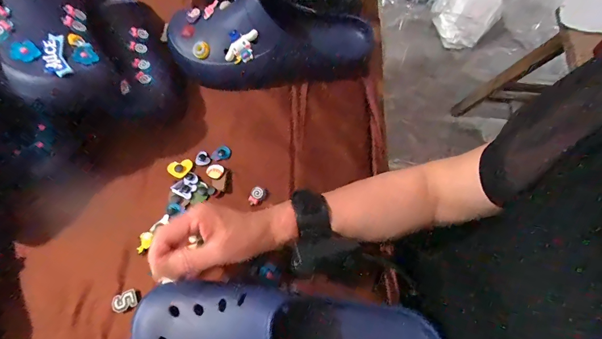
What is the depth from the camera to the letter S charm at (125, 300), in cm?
37.5
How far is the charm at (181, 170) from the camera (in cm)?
44.3
